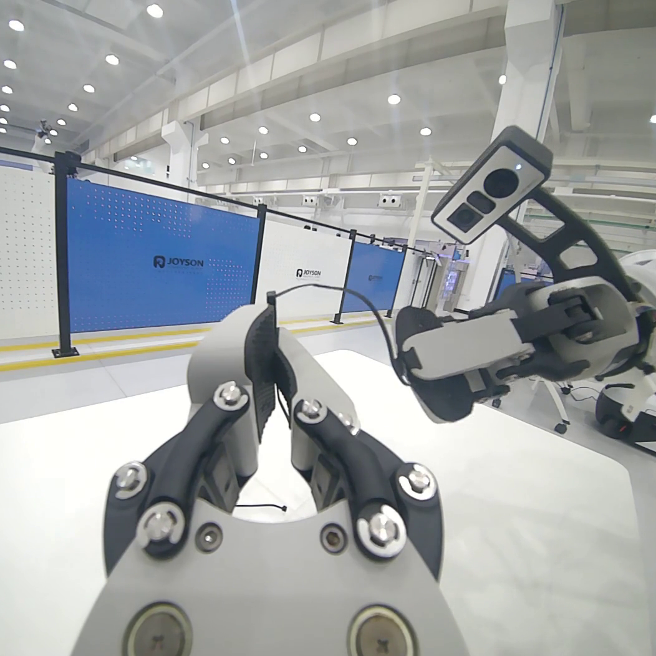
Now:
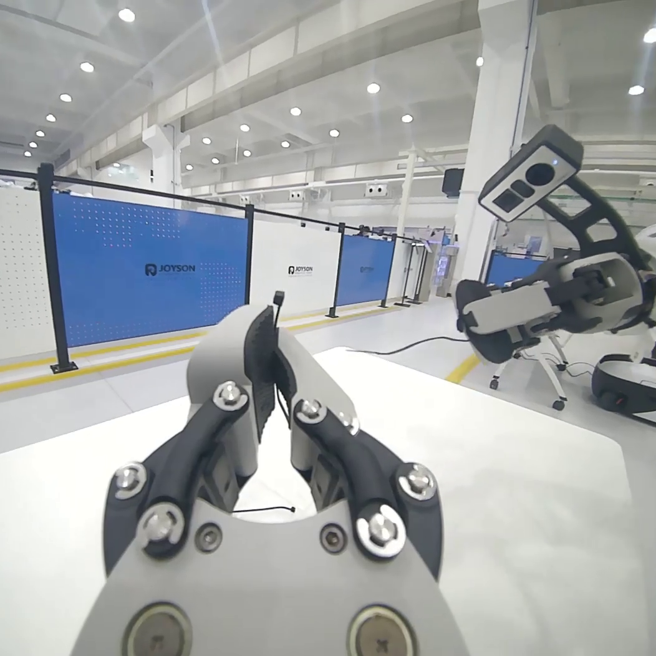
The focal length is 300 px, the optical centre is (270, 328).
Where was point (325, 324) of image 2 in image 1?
[329, 330]
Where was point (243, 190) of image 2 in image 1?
[257, 192]
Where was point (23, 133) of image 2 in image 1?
[44, 120]
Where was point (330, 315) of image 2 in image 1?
[335, 321]
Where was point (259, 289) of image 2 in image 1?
[264, 289]
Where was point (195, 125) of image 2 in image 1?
[214, 124]
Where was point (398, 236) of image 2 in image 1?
[408, 247]
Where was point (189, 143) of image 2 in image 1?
[207, 141]
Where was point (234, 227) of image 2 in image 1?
[245, 226]
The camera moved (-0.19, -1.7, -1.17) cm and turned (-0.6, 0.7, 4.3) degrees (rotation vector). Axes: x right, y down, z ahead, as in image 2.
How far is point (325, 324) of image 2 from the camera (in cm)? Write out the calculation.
Same point in image 1: (329, 330)
Lens distortion: small
With the camera's turn undone = (329, 330) rotated by (0.6, -0.7, -4.3) degrees = (325, 323)
Shift in y = 323 − 324 = -1 px, too small to triangulate
Depth by eye ≈ 335.9 cm
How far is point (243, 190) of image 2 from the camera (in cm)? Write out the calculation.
Same point in image 1: (257, 192)
Lens distortion: small
With the camera's turn undone = (257, 192) rotated by (0.6, -0.7, -4.3) degrees = (243, 190)
Shift in x = 243 − 243 = 0 px, too small to triangulate
Depth by eye ≈ 610.6 cm
